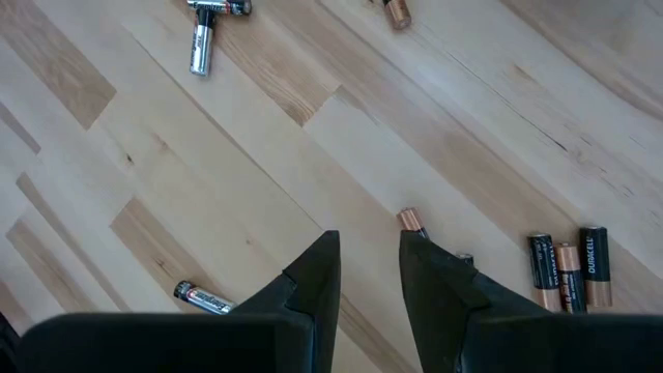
### Knock the copper-topped battery at [408, 216] into the dark battery at [544, 260]: which way does the dark battery at [544, 260] go on camera, right or left?
(A) left
(B) right
B

### Tapping the dark battery at [544, 260] on its right edge sends it which way, toward the centre or away from the centre of the image?
(A) toward the centre
(B) away from the centre
A

